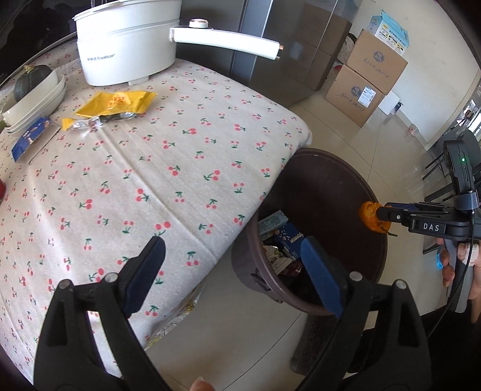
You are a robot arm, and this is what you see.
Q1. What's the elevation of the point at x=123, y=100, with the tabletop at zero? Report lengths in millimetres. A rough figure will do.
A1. 19 mm

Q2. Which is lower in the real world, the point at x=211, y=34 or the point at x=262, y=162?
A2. the point at x=262, y=162

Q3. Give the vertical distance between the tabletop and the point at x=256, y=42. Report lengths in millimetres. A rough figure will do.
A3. 94 mm

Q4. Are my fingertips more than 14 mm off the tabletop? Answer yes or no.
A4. yes

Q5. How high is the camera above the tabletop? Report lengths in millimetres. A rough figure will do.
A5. 158 mm

